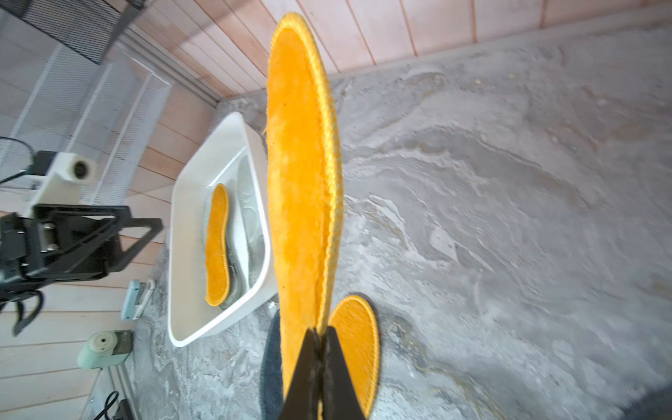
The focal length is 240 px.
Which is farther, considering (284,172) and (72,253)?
(72,253)

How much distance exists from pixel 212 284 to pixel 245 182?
186 mm

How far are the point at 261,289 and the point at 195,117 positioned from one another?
660 millimetres

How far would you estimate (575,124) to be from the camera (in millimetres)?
211

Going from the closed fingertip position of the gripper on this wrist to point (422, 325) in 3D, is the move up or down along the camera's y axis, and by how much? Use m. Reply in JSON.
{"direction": "down", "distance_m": 0.061}

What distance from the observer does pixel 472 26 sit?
11.77 inches

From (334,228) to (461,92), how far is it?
285mm

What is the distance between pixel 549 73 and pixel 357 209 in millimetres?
237

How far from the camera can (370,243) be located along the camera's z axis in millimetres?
296

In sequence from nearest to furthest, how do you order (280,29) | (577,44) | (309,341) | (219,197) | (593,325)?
(309,341) < (280,29) < (593,325) < (577,44) < (219,197)

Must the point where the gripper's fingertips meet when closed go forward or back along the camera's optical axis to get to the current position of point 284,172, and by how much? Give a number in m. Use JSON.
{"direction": "forward", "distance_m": 0.044}

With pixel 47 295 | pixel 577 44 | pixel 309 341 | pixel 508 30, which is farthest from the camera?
pixel 47 295

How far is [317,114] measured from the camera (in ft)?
0.343

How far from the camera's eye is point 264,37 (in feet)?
1.460

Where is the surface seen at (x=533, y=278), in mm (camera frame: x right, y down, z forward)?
(180, 56, 199)

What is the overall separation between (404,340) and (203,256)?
15.55 inches

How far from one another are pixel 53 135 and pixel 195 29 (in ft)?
1.195

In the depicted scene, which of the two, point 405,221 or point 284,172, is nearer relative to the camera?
point 284,172

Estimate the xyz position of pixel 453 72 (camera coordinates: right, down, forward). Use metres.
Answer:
(0.164, -0.157, 0.294)

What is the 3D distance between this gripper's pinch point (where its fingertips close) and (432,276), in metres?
0.189

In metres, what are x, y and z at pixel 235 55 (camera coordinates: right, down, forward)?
(-0.195, -0.315, 0.524)

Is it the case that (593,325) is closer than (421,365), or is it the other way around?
(593,325)

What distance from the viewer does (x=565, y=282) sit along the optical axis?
188 millimetres

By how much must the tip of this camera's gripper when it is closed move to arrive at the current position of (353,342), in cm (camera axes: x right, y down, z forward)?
(3.4, 9.3, 17.1)

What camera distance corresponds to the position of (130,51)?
1.853 ft

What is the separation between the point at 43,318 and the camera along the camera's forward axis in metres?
0.560

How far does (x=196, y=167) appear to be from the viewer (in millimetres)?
529
